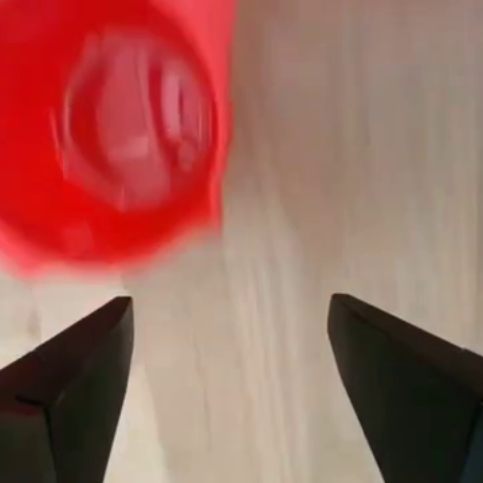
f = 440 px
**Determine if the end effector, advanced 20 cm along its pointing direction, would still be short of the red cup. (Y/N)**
N

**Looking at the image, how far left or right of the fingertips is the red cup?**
left by 5 cm

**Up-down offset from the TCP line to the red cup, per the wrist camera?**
up by 5 cm

